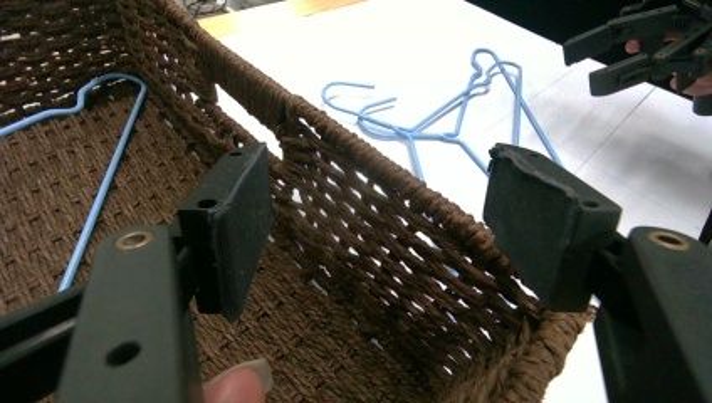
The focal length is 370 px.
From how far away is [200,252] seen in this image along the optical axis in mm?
77

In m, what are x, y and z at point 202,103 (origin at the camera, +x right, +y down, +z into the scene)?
(-0.105, -0.067, 0.248)

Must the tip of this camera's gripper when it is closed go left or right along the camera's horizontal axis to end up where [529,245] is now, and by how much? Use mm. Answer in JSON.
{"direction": "right", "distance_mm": 40}

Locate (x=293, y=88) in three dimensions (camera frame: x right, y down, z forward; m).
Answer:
(-0.066, -0.119, 0.382)

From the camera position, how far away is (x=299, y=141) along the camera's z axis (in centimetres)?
18.5

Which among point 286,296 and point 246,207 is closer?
point 246,207

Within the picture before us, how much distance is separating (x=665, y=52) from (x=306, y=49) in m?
0.346

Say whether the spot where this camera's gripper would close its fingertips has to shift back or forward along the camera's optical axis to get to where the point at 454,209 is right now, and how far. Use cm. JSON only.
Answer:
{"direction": "forward", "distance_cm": 2.7}

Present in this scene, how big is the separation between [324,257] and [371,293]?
1.38 inches

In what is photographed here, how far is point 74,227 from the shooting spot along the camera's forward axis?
0.236 m

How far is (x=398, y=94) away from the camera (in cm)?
40.0

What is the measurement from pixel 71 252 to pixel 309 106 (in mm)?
181

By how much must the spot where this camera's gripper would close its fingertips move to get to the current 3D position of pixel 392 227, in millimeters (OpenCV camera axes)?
(11, 16, 53)

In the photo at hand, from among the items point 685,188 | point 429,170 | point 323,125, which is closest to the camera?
point 323,125

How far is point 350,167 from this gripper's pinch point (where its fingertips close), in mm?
60

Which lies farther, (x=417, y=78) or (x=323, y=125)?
(x=417, y=78)

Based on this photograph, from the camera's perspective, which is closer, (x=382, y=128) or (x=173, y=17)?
(x=173, y=17)

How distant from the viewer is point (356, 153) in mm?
156

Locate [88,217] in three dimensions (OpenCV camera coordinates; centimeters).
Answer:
(-17.6, 1.0, 23.7)

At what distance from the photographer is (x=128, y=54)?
0.322 metres

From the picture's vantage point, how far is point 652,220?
32.1cm

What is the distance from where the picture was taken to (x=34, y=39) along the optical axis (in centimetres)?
27.4

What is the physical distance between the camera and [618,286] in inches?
2.82

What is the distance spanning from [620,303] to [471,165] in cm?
27.9

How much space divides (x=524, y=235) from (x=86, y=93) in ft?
1.123

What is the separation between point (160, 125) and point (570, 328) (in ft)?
1.068

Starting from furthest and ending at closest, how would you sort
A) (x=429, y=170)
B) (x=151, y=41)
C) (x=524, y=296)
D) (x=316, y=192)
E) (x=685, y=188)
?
(x=685, y=188) → (x=429, y=170) → (x=151, y=41) → (x=316, y=192) → (x=524, y=296)
